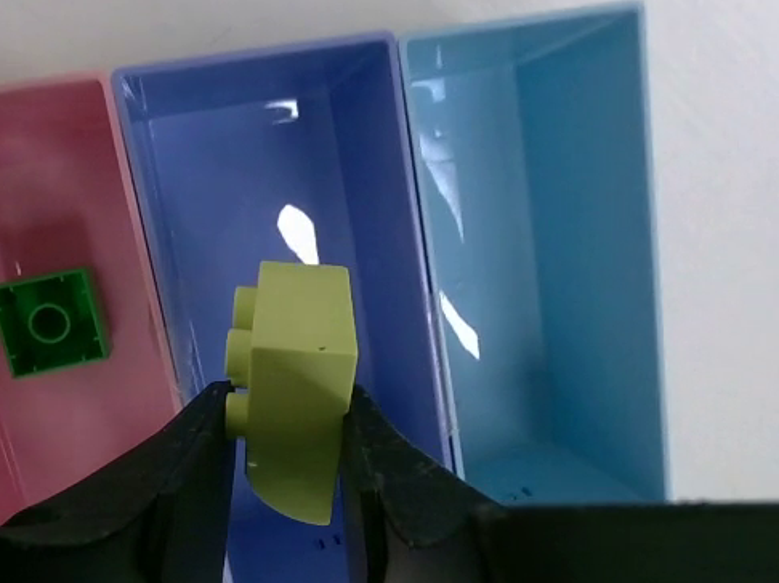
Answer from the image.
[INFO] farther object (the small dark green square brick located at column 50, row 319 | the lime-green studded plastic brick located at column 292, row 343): small dark green square brick
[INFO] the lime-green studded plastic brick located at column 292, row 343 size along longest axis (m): 0.054
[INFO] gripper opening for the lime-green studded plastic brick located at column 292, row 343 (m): 0.025
